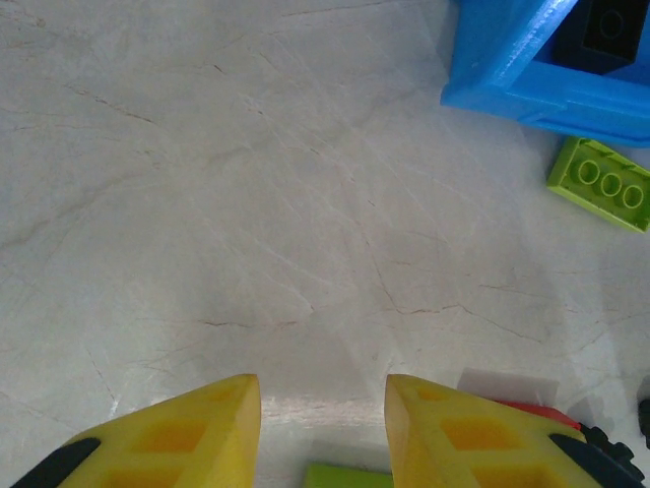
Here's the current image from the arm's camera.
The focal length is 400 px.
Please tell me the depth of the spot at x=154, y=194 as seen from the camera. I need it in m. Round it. Close to 0.19 m.
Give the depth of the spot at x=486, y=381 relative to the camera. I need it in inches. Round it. Roughly 9 in from the viewpoint.
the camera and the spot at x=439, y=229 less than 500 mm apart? yes
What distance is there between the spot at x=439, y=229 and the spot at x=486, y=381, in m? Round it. approx 0.09 m
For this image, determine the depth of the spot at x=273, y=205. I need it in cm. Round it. 20 cm from the camera.
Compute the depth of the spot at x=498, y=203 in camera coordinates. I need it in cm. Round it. Somewhere near 22 cm.
